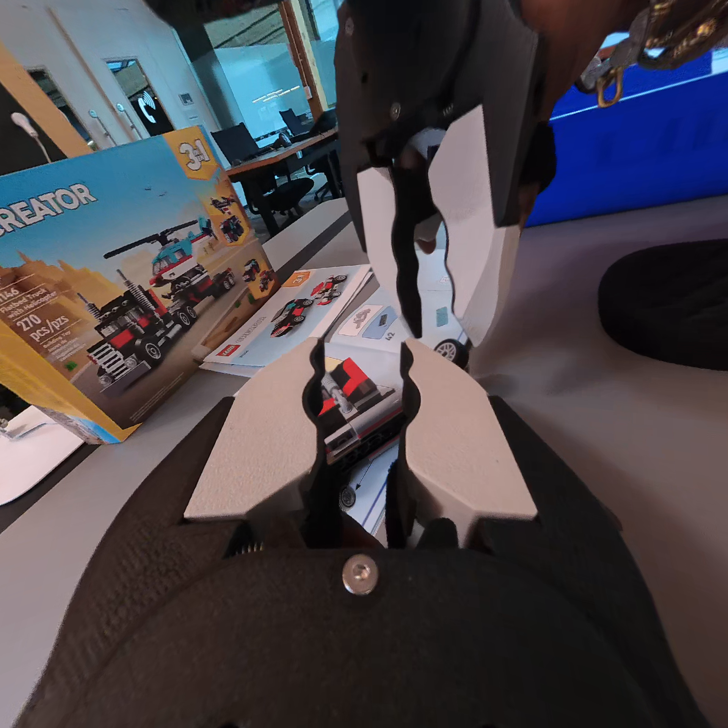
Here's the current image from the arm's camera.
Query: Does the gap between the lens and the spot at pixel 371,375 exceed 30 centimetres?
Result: No.
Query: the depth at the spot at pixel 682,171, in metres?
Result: Depth: 0.289 metres.
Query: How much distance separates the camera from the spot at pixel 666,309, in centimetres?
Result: Looks like 18.7 centimetres.
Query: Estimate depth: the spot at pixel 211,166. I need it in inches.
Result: That's 12.8 inches.
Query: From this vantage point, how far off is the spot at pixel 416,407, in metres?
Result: The camera is 0.094 metres from the spot at pixel 416,407.
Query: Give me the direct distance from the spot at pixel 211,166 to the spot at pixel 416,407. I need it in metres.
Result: 0.366 metres or so.
